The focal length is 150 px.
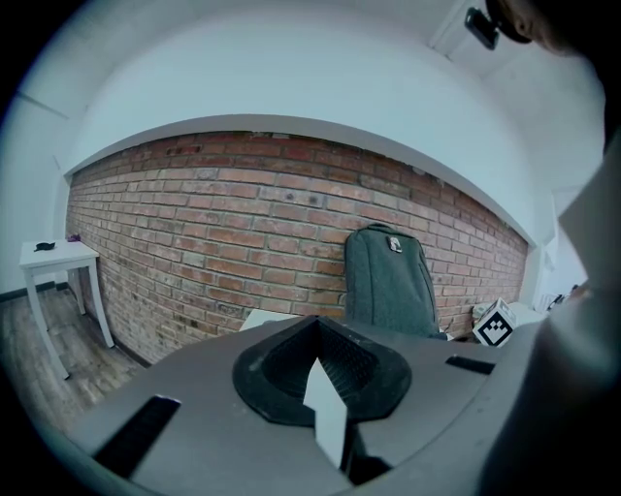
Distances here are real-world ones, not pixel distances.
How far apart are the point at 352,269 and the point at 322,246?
7.01 inches

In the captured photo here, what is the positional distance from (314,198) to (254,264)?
1.074 ft

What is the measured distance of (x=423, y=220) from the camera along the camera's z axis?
545 mm

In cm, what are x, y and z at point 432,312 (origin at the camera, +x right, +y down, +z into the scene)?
(30.3, 16.8, 28.7)

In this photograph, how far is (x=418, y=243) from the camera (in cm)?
44.5

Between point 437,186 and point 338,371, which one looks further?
point 437,186

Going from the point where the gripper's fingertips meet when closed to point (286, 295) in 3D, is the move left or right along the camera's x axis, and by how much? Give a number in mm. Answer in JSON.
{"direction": "left", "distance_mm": 102}

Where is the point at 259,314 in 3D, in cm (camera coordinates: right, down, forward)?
(-19.0, 24.9, 48.3)

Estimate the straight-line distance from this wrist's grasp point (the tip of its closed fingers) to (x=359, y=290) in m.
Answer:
0.241

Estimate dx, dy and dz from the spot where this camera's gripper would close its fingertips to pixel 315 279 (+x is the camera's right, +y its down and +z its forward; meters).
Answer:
(0.006, 0.071, 0.416)

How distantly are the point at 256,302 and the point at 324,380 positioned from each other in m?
0.363

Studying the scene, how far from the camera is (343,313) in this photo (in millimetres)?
540

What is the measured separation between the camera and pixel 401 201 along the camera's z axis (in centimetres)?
53.3

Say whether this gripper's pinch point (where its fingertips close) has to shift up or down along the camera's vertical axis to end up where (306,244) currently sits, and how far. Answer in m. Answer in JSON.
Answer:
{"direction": "up", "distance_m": 0.058}

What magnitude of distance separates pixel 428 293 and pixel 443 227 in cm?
45.7

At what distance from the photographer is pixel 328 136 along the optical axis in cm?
43.3

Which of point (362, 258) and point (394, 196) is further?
point (394, 196)

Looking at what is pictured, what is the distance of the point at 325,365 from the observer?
95 millimetres

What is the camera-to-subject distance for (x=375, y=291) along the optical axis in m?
0.313

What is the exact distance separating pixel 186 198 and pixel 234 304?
1.572 ft

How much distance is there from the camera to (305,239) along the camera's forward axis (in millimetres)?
517

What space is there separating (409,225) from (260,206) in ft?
1.967

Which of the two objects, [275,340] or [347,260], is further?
[347,260]

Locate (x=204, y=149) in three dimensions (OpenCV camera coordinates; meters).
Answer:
(-0.458, -0.411, 0.468)

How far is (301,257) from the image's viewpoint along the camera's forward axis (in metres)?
0.519

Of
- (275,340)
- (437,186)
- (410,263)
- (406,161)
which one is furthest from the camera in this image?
(437,186)

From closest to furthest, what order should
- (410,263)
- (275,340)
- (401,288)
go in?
(275,340) < (401,288) < (410,263)
